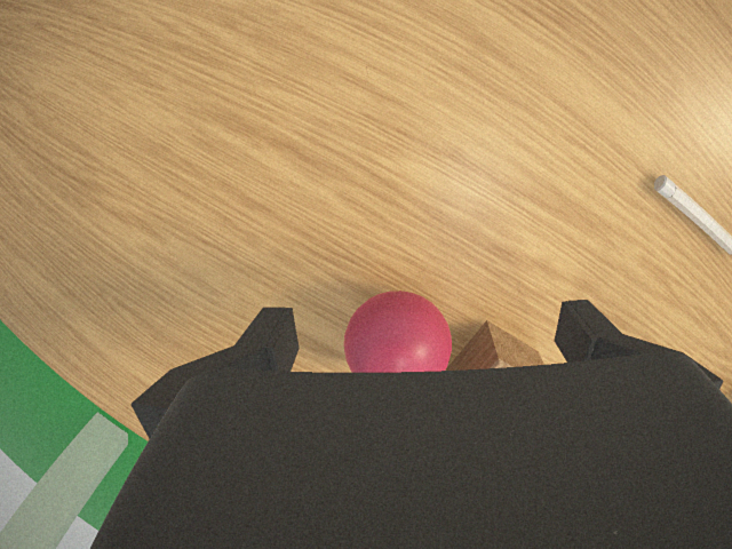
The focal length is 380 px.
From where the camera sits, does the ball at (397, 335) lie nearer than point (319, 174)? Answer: Yes
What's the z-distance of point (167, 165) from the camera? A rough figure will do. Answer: ~21 cm
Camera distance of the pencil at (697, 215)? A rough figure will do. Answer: ~16 cm
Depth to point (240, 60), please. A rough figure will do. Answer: ~18 cm
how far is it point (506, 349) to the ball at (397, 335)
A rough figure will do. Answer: ~7 cm
